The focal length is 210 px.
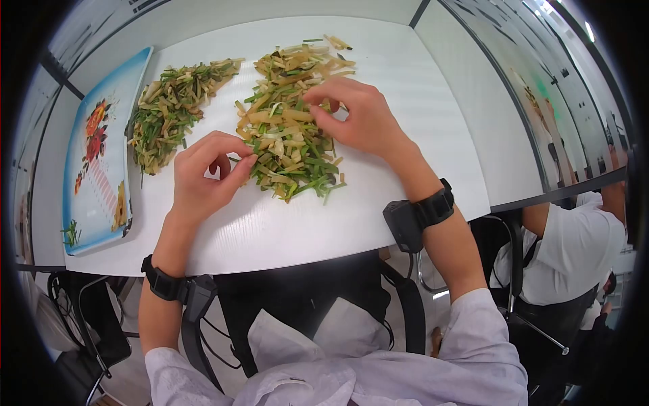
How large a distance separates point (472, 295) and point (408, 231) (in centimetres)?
14.1

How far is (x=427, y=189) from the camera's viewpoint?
234 mm

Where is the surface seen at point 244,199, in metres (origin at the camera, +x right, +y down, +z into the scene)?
(-0.105, 0.002, 0.255)

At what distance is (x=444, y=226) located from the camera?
229mm

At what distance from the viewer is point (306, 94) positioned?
224mm

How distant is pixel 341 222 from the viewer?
0.885ft

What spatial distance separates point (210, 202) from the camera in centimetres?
19.9

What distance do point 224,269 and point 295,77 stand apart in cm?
29.1

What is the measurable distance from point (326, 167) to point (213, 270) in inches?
8.07

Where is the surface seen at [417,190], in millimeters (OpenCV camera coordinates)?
(113, -10, 238)

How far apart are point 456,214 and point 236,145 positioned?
272 mm

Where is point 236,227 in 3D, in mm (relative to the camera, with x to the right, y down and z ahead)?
(-116, 37, 250)

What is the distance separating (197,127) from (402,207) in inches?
12.44

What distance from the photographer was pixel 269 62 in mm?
274

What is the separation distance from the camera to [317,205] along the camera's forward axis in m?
0.266

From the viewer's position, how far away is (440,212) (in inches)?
8.95

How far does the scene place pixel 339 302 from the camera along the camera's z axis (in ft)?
1.319
